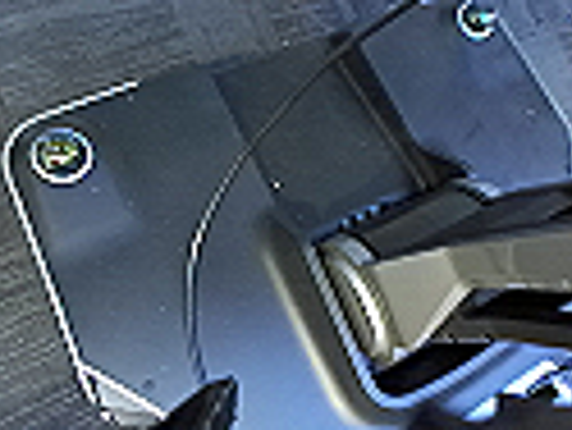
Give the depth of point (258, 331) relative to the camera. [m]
0.394 m
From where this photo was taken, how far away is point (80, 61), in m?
0.694 m
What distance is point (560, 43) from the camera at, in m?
1.004 m
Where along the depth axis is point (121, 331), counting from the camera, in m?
0.373 m
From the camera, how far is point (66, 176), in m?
0.395 m
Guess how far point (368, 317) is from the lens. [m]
0.349 m
